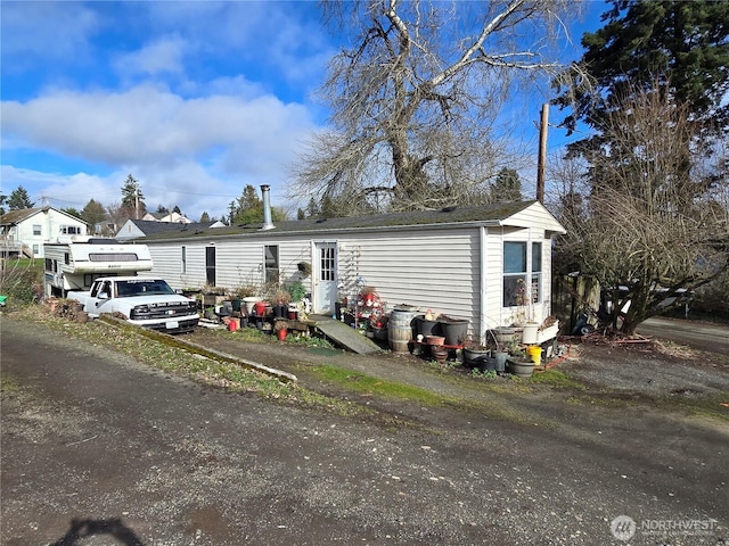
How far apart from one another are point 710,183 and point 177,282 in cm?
1905

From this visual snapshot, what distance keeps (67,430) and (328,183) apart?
60.8ft

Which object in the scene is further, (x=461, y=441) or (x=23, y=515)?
(x=461, y=441)

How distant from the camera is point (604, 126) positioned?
19.4 m

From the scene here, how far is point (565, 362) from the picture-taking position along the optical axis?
10.3 metres

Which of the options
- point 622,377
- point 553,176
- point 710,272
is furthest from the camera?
point 553,176

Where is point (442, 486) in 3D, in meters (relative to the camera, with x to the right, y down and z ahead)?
(0.66, 1.80, 3.75)

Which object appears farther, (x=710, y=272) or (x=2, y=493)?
(x=710, y=272)

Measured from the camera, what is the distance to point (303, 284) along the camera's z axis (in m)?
13.5

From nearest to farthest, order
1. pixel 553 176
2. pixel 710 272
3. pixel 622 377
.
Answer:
pixel 622 377 < pixel 710 272 < pixel 553 176

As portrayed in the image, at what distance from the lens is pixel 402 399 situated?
6664mm

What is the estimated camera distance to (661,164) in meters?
14.2

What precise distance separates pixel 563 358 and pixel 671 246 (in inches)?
152

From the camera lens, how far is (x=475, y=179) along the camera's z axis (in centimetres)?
2125

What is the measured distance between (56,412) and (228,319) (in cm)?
804

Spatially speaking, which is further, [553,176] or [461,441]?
[553,176]

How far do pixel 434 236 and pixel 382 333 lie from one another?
270 cm

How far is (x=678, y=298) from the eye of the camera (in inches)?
491

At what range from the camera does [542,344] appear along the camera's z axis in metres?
10.3

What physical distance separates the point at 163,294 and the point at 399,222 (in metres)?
6.79

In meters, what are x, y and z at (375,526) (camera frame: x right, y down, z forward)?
(0.08, 1.77, 3.12)

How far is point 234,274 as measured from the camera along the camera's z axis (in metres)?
15.8

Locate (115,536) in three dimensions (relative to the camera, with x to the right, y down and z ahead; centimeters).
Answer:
(-162, 172, 291)
